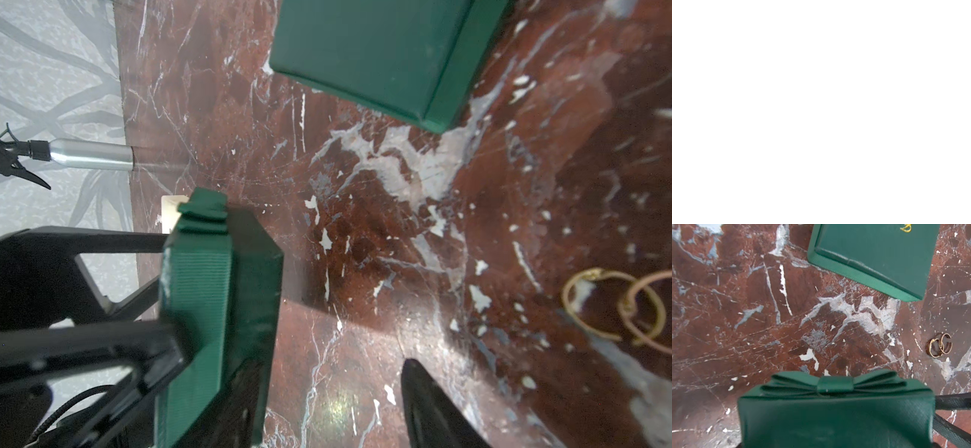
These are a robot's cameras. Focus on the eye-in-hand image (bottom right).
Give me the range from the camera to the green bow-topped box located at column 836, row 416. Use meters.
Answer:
0.084m
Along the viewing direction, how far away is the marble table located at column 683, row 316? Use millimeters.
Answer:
132mm
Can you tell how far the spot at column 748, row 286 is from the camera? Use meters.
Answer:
0.140m
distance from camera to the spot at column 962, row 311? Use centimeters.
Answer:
20.1cm
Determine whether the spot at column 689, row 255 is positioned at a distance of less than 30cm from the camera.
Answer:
yes
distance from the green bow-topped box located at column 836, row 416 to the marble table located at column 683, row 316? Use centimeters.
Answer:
10.8cm
